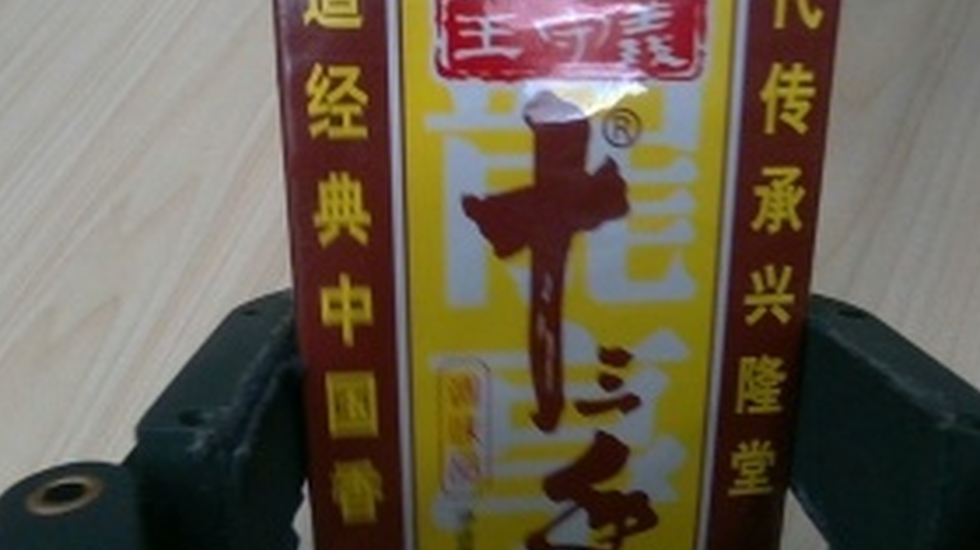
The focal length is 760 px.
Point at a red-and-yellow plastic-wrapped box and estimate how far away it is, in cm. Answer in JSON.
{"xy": [554, 47], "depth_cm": 7.1}
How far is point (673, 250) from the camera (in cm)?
7.8
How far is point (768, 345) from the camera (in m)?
0.08
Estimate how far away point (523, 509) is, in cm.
8.3
